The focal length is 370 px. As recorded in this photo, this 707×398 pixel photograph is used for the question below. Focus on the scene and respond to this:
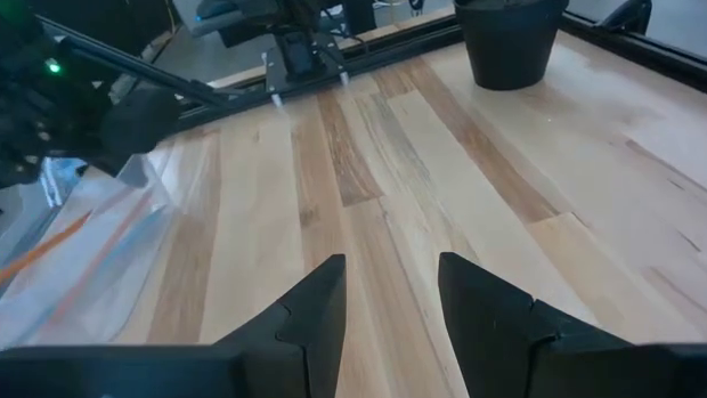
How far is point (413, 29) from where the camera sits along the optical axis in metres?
0.603

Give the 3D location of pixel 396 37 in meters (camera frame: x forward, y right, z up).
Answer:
(0.592, 0.069, 0.260)

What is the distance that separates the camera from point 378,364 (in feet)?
0.754

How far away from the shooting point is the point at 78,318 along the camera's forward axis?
325 mm

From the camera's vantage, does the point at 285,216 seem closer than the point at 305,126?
Yes

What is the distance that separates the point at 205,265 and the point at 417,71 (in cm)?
38.4

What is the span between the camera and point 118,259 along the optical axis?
37.5cm

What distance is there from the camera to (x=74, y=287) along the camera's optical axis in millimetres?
359

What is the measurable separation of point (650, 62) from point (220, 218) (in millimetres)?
488

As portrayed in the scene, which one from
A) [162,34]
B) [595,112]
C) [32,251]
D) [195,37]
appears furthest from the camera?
[162,34]

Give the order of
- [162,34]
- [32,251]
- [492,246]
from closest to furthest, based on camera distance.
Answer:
1. [492,246]
2. [32,251]
3. [162,34]

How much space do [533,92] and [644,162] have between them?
0.152 metres

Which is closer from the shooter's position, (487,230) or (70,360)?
(70,360)

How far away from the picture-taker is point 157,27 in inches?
142.44

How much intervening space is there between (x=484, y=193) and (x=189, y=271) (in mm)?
270

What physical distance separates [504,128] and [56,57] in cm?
39.8

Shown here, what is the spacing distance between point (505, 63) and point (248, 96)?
36.1cm

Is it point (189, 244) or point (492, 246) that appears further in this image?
point (189, 244)

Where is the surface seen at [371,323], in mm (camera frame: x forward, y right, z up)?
(252, 12, -85)

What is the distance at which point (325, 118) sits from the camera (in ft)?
1.608

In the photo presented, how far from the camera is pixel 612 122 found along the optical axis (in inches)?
13.50

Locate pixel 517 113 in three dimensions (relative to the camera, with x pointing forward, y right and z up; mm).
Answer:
(392, 175, 92)

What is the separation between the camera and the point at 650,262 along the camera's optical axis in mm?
233
